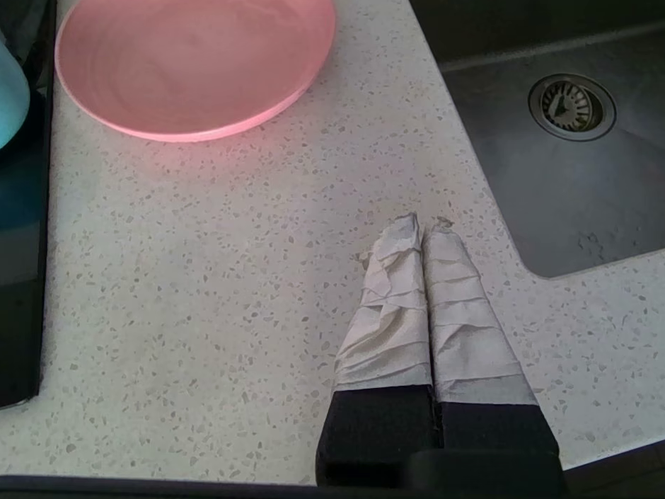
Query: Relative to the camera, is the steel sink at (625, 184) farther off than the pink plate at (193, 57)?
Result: yes
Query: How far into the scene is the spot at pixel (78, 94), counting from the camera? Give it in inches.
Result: 13.2
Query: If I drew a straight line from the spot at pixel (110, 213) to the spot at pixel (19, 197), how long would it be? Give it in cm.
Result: 6.5
